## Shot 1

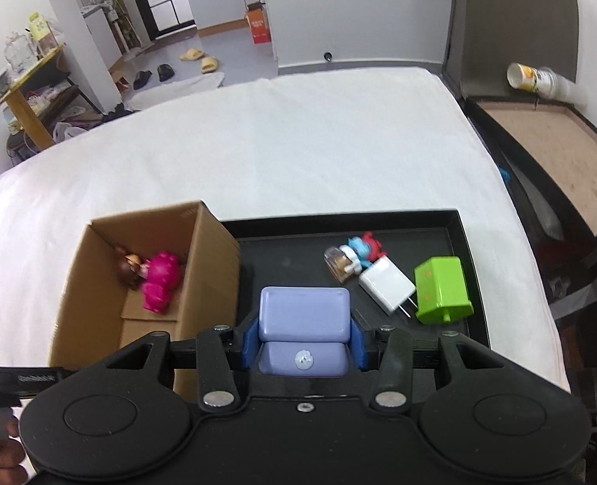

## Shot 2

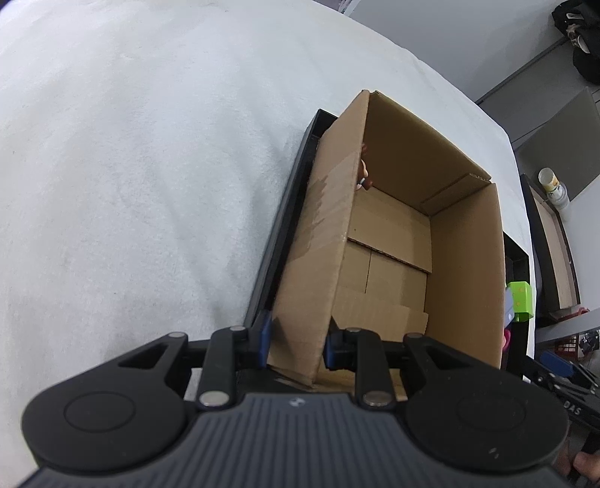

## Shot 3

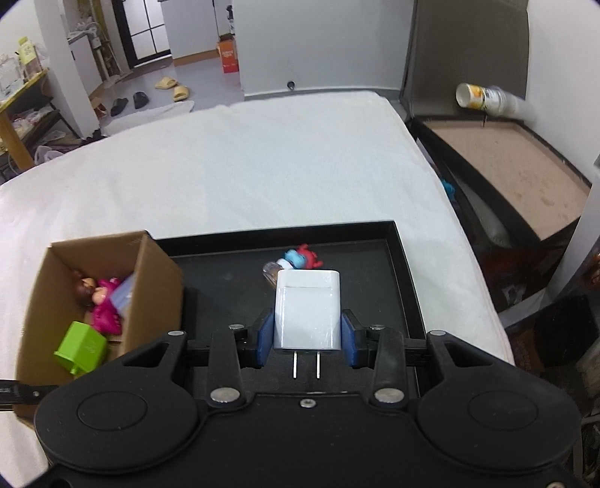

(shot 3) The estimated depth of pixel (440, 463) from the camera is 35 mm.
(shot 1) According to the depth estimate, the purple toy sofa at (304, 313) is 118 mm from the camera.
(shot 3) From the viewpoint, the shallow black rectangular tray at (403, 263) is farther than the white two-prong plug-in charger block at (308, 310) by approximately 150 mm.
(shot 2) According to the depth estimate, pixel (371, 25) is 1053 mm from the camera.
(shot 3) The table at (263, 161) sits 414 mm from the camera.
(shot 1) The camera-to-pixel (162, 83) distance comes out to 1574 mm.
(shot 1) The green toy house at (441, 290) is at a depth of 226 mm.
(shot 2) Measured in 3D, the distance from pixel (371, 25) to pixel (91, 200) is 1539 mm.
